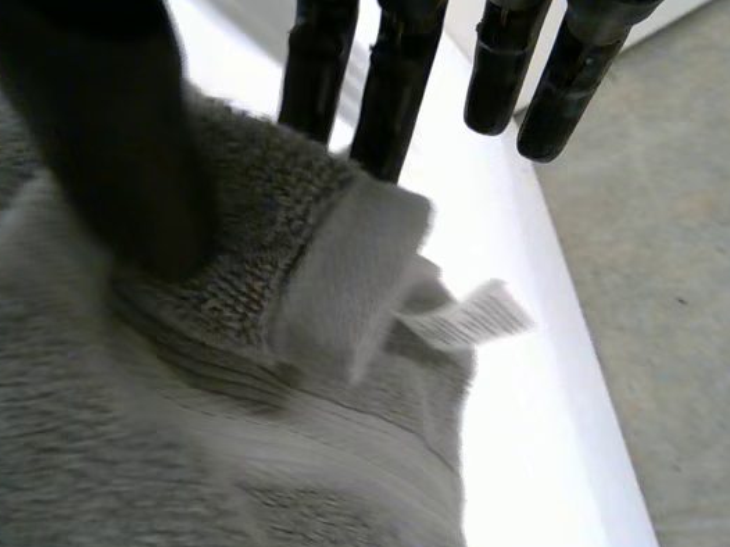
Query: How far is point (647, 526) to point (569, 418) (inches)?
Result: 6.0 inches.
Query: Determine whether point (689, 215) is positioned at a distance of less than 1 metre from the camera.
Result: Yes.
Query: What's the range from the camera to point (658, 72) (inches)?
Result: 28.5 inches.
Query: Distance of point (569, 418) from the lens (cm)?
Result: 47.7 centimetres.
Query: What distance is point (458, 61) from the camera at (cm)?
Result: 68.5 centimetres.
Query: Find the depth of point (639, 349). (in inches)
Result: 24.0 inches.
